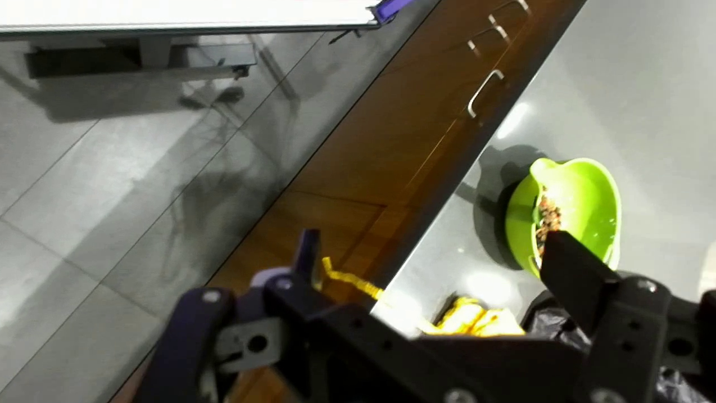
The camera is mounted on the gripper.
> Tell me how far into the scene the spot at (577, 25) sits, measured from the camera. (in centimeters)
68.6 cm from the camera.
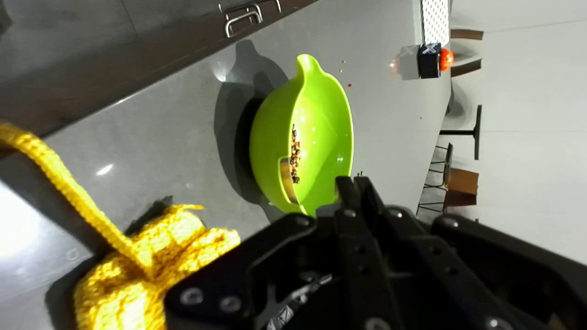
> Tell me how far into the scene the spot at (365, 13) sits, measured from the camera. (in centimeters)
77.4 cm from the camera.
